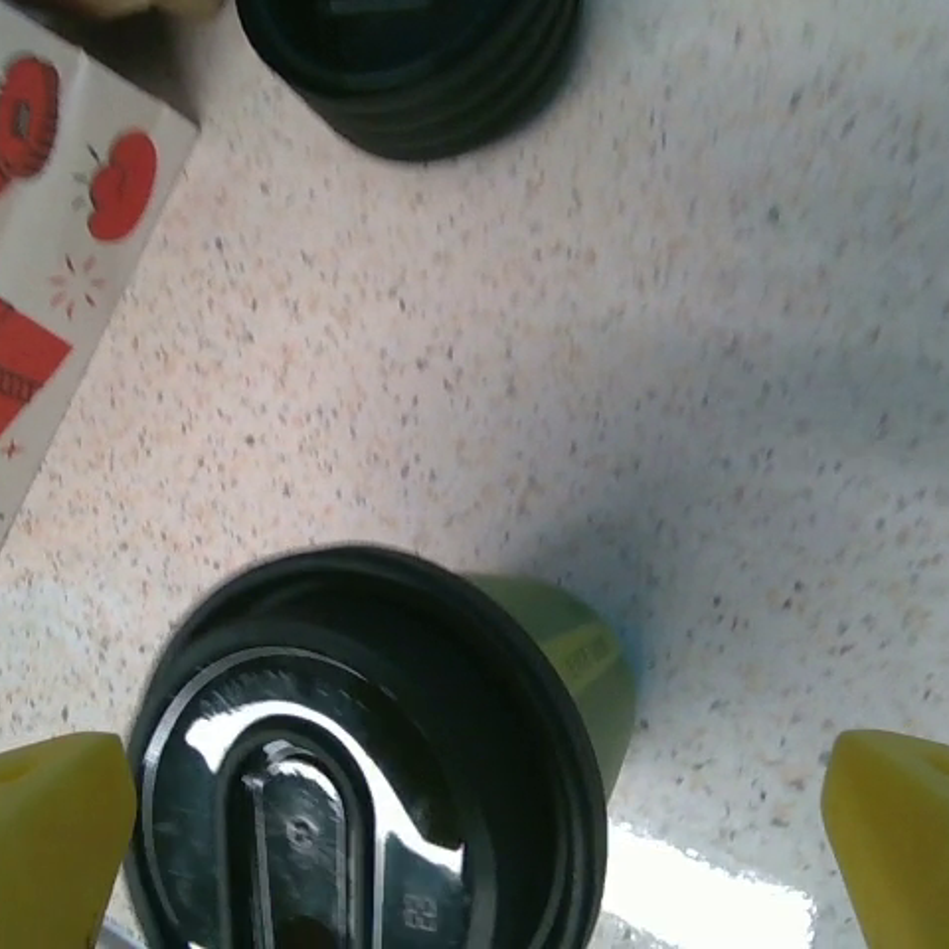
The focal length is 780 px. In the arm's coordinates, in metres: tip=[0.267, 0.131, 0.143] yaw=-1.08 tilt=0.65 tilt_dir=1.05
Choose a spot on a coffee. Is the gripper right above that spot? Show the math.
Coffee: at (382, 772)
Where the gripper would land: (534, 727)
Gap right in the image ≈ -0.020 m
Gap up in the image ≈ -0.006 m
Image right, in the arm's axes = (cos(yaw), sin(yaw)) = (cos(-1.08), sin(-1.08)) = (0.471, -0.882)
Image up, in the arm's axes = (-sin(yaw), cos(yaw)) = (0.882, 0.471)
Move = gap right × image right + gap up × image up = -0.020 × (0.471, -0.882) + (-0.006) × (0.882, 0.471) = (-0.015, 0.015) m
Target = tip + move = (0.267, 0.131) + (-0.015, 0.015) = (0.252, 0.146) m
Length of the move = √((-0.015)² + 0.015²) = 0.021 m
Lined up (within 0.02 m)? 0.021 ≥ 0.02, so no
